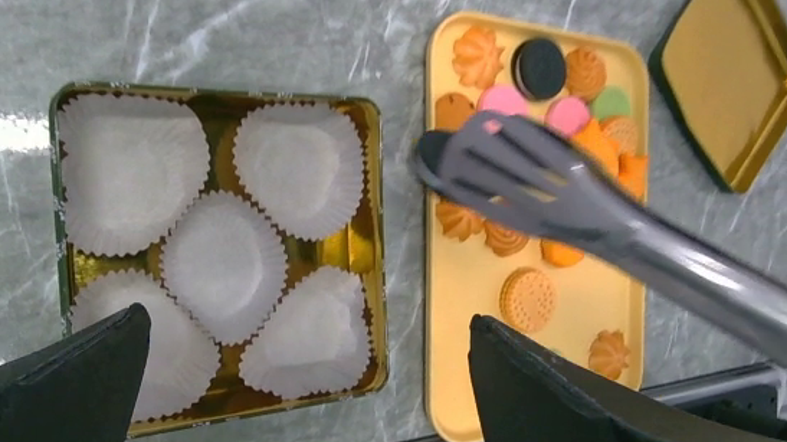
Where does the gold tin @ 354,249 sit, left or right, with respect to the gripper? right
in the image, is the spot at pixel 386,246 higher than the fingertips yes
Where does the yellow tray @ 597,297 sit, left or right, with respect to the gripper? right
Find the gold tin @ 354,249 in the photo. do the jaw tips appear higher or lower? lower
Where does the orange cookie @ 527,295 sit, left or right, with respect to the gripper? right
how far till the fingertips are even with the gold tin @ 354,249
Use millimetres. about 142 millimetres
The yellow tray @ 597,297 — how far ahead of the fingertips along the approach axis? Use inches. about 7.7 inches
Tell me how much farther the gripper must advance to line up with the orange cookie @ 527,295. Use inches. about 6.6 inches
